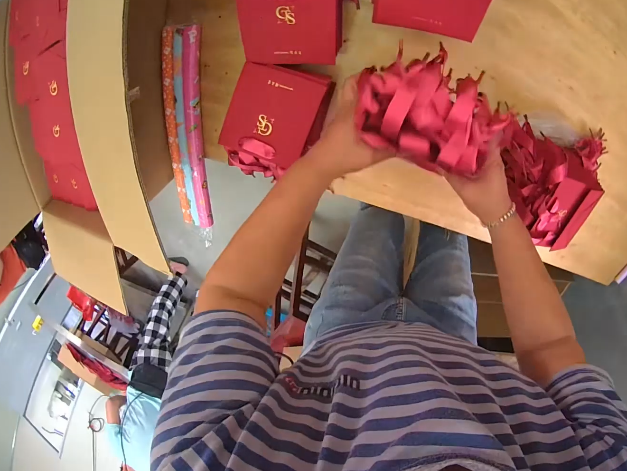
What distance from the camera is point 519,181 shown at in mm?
390

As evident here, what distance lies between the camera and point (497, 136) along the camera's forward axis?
0.28 meters

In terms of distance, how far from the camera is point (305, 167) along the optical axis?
0.34m

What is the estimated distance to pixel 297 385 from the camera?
22.8cm

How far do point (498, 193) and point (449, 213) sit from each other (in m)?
0.25

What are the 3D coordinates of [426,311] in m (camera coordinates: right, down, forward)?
(0.214, 0.148, 0.519)

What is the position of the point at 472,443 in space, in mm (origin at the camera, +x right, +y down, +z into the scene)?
(90, 128, 125)

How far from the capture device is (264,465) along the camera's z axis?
0.13 meters

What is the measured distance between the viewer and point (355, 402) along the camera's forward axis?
191mm

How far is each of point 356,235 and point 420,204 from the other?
0.17 meters

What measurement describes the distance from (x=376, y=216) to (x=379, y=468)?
602mm

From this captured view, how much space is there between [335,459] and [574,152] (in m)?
0.60

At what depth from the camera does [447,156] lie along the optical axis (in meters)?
0.28

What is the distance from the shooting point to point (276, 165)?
45.5 centimetres

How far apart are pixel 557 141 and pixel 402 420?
19.41 inches

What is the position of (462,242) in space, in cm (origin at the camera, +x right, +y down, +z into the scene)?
(36.2, 1.6, 65.0)

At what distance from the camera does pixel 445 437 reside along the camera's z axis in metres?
0.13
